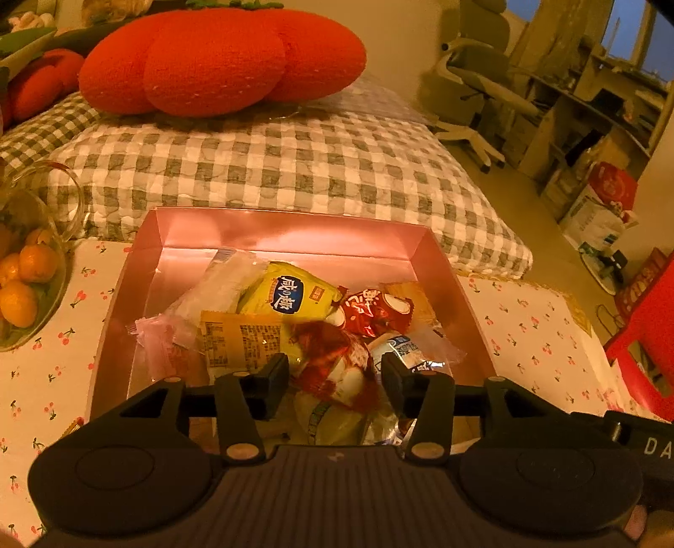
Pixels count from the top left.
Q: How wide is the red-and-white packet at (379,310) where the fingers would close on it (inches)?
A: 1.3 inches
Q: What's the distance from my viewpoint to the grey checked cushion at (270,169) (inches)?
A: 10.5 inches
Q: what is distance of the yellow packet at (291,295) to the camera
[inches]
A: 8.7 inches
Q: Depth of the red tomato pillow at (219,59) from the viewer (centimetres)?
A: 20.2 centimetres
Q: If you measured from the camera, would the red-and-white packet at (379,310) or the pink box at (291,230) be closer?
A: the red-and-white packet
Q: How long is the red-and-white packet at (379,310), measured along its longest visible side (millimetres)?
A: 54 millimetres
